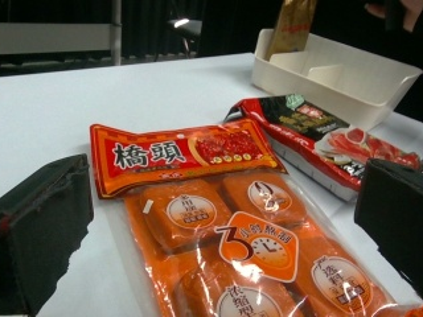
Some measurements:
How much further from the lens than the orange pack at column 234, row 251 is the surface at column 278, row 140 (cm)? No need to be exact. Use a full sentence.
The range offset of the surface at column 278, row 140 beyond the orange pack at column 234, row 251 is 14 cm.

What's the camera depth reading for the surface at column 74, row 47 (cm)? No need to be exact. Use a full sentence.
Along the camera's viewing axis, the surface at column 74, row 47 is 164 cm out.

Which is nearer to the camera, would you say: the surface at column 160, row 65 or the surface at column 202, row 289? Use a full sentence.
Of the surface at column 160, row 65 and the surface at column 202, row 289, nearest the camera position is the surface at column 202, row 289.

What's the depth to the surface at column 380, row 82 (cm)? No need to be exact. Use a full sentence.
The scene depth at the surface at column 380, row 82 is 49 cm.

Straight-line distance, the orange pack at column 234, row 251 to the surface at column 160, row 65 (cm)? No need to be exact. Use a full sentence.
Measured point to point, the orange pack at column 234, row 251 and the surface at column 160, row 65 are 43 cm apart.

